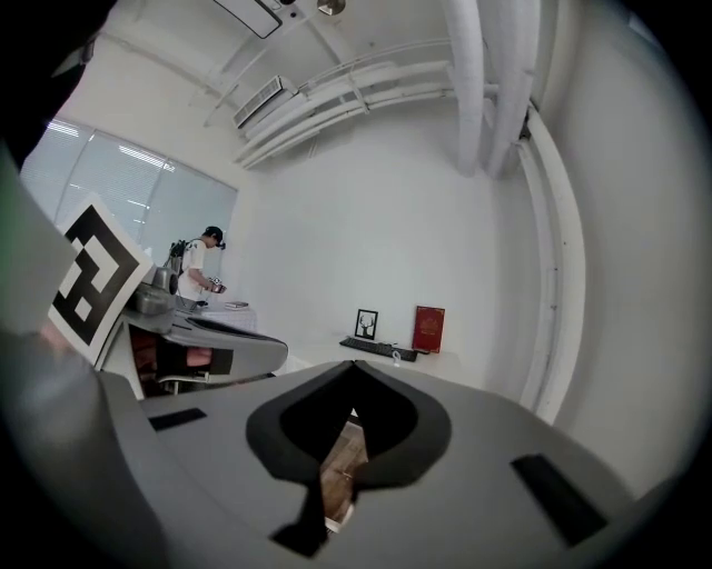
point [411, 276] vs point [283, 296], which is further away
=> point [283, 296]
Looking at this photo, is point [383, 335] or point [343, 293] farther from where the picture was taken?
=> point [343, 293]
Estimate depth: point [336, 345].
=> 94.0 centimetres
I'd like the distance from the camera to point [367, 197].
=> 129.6 centimetres
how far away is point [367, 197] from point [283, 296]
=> 121.5 centimetres
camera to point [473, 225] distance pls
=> 93.4 centimetres
